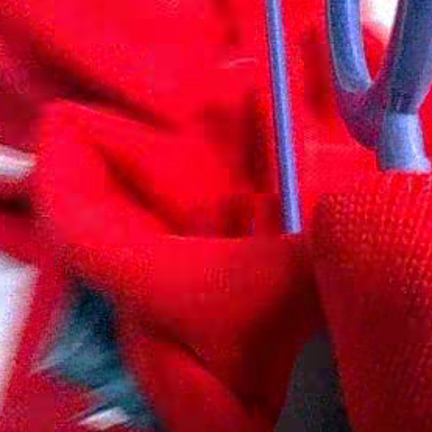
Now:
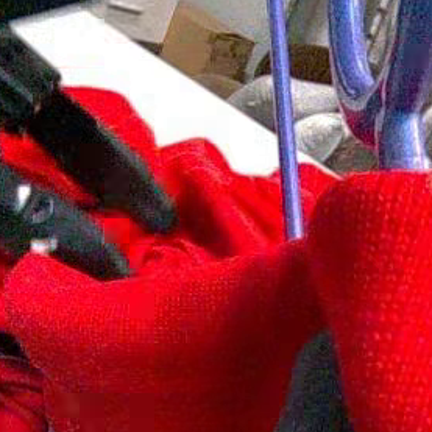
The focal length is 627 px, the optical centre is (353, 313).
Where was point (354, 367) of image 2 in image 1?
on the gripper
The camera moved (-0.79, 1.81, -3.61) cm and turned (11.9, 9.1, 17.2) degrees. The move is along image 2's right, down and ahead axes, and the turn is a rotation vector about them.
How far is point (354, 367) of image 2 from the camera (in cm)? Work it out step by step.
In image 1: it moves with the camera, so can't triangulate
Depth by eye ≈ 6.0 cm
